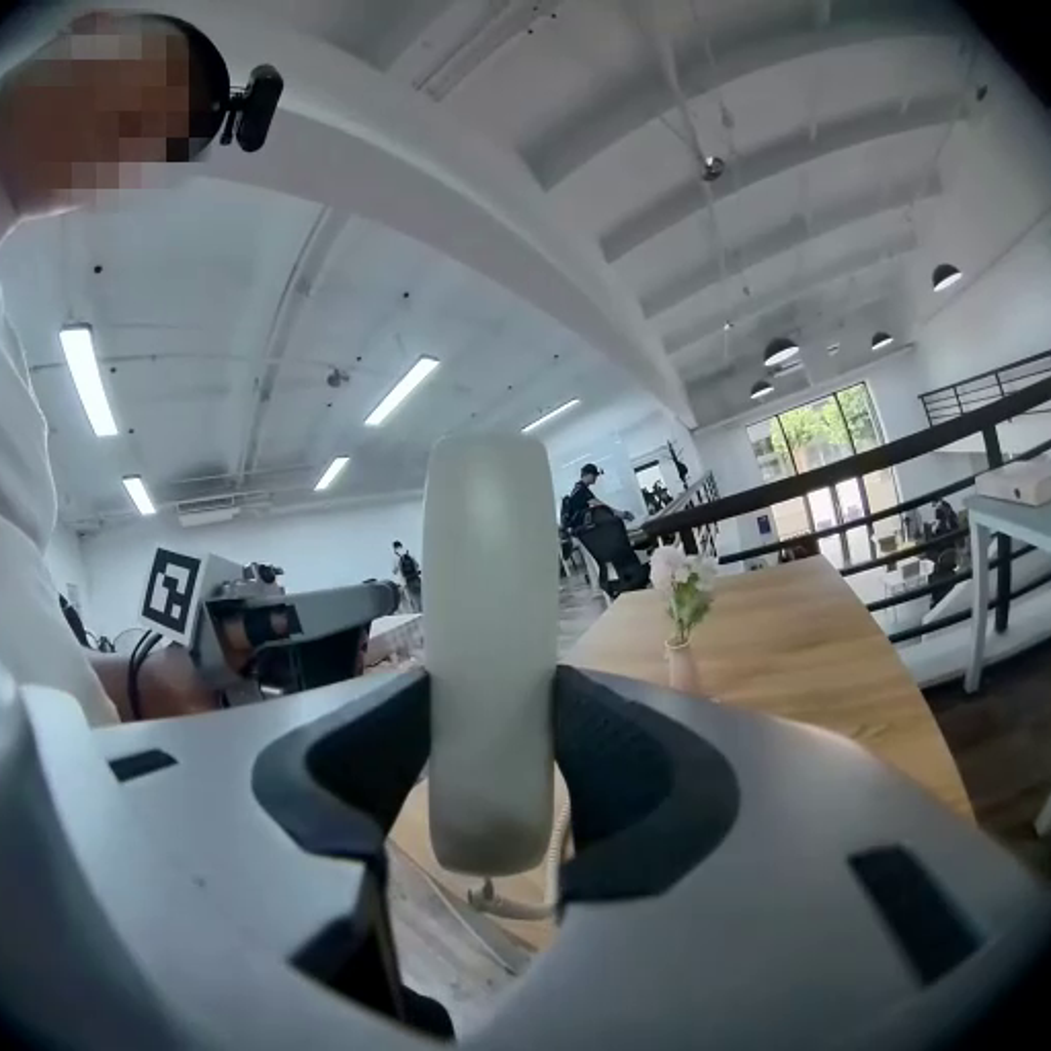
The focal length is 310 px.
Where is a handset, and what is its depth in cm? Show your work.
Position in the image: (493, 614)
Edges: (427, 667), (555, 667)
Span in pixels = 555 − 427 = 128 px
Real span ≈ 4.2 cm
Depth = focal length × real span / span in pixels = 310 × 4.2 / 128 = 10.2 cm
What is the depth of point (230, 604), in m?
0.164
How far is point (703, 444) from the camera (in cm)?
591.0
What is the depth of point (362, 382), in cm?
359.7
